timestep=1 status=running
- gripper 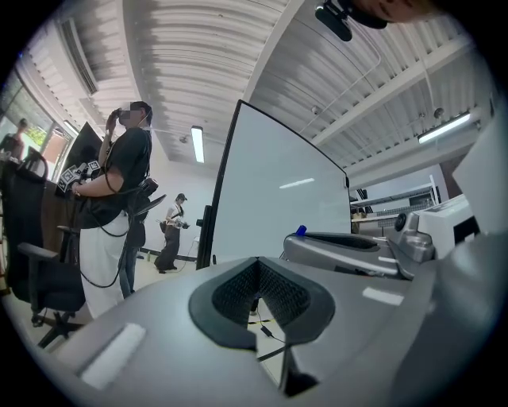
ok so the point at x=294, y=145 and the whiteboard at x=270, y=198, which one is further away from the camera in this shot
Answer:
the point at x=294, y=145
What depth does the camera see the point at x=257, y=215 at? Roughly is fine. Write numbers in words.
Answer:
forty-six centimetres
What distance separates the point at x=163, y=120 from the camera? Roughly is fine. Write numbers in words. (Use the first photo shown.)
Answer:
one hundred seventy-eight centimetres
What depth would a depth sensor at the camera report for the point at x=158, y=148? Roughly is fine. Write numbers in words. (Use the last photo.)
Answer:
two hundred thirty-seven centimetres
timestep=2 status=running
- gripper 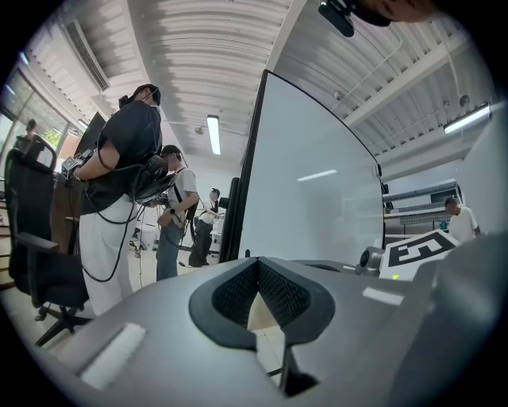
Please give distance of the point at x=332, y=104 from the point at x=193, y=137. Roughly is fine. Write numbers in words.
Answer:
two hundred ninety-eight centimetres
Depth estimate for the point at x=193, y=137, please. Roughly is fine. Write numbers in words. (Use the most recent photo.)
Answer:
two hundred fifty-eight centimetres
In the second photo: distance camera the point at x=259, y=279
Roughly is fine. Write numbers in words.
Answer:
ten centimetres
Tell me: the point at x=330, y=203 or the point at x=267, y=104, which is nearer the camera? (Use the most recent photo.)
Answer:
the point at x=267, y=104
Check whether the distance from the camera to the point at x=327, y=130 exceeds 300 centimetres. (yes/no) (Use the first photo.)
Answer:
no
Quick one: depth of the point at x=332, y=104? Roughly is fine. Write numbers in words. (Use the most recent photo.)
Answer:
one hundred thirty-four centimetres
